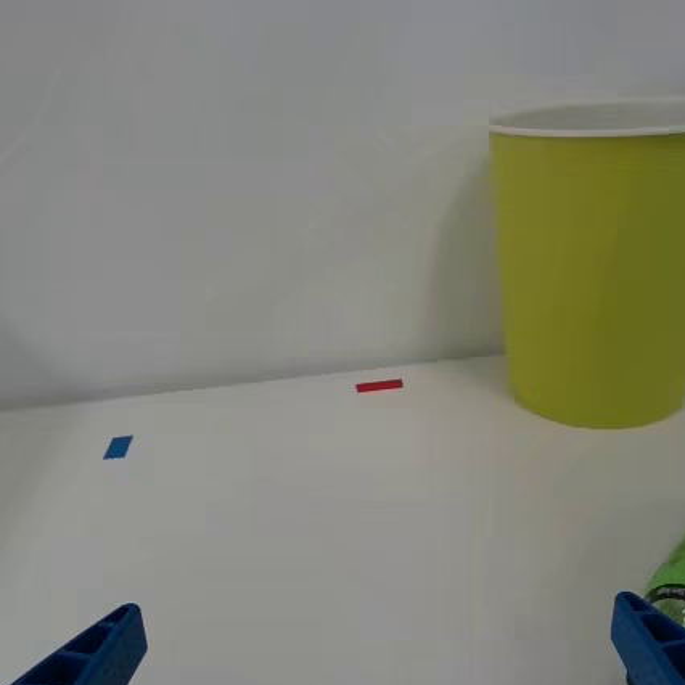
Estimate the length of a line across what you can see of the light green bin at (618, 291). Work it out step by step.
Actual span ≈ 27.8 cm
Opposite edges: (628, 103), (652, 421)
Span in pixels = √((652 − 628)² + (421 − 103)²) = 319 px
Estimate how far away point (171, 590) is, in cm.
39.6
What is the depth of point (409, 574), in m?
0.392
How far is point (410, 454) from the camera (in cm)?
51.7
